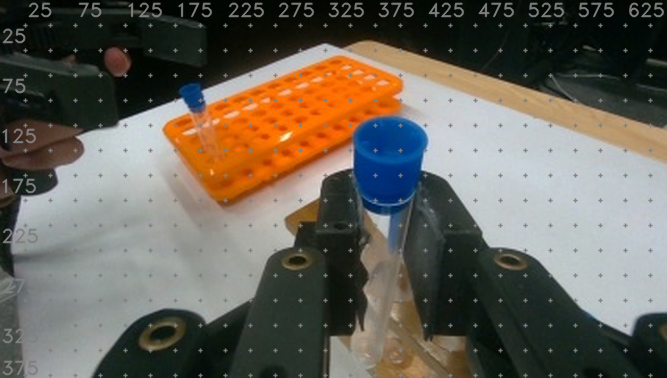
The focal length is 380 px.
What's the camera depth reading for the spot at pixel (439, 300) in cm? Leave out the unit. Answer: 7.9
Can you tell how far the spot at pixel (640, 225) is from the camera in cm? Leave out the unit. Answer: 28.7
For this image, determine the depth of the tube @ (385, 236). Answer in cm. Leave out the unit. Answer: 8.3
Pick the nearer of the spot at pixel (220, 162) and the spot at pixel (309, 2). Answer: spot at pixel (220, 162)
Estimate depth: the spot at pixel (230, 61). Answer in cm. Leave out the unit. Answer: 114.0
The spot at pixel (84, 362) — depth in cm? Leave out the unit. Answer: 25.8
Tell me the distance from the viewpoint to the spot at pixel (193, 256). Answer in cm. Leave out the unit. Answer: 31.9
